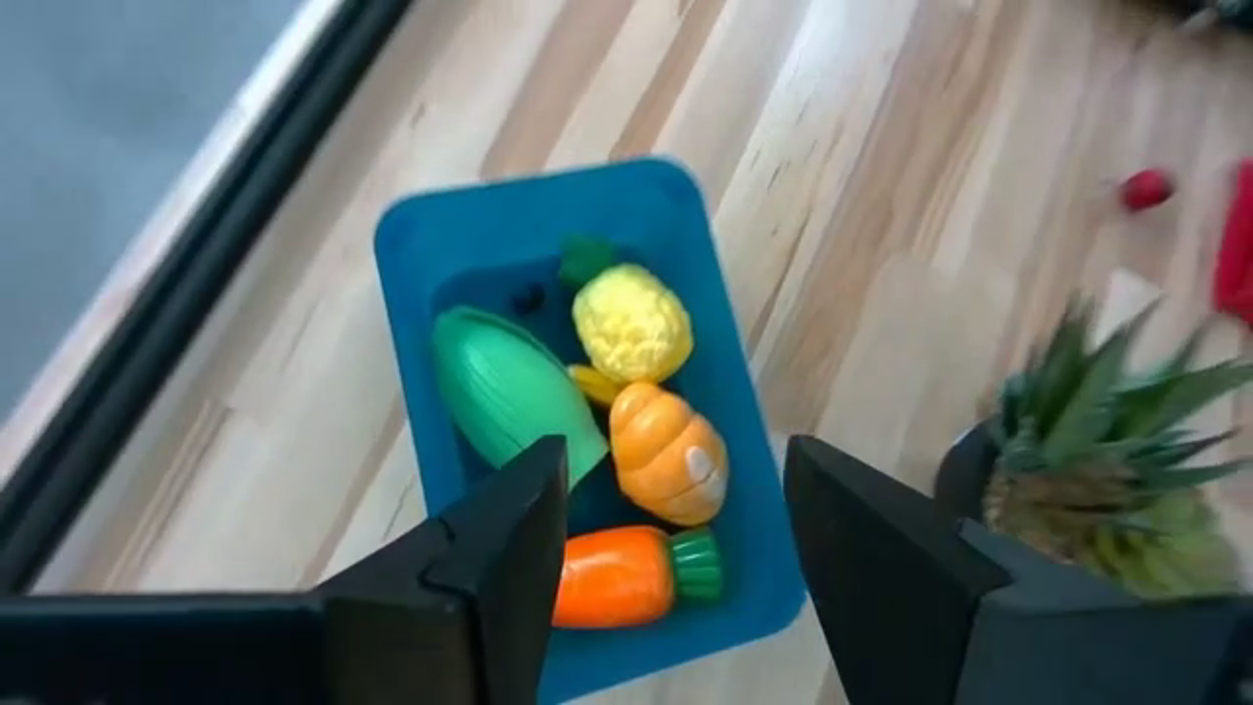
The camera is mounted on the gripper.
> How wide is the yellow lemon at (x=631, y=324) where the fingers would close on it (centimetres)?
4.4
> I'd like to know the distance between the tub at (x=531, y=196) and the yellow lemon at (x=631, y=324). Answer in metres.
0.064
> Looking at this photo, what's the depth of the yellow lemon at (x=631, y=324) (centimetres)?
25.7
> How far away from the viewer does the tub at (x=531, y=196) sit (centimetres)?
25.3
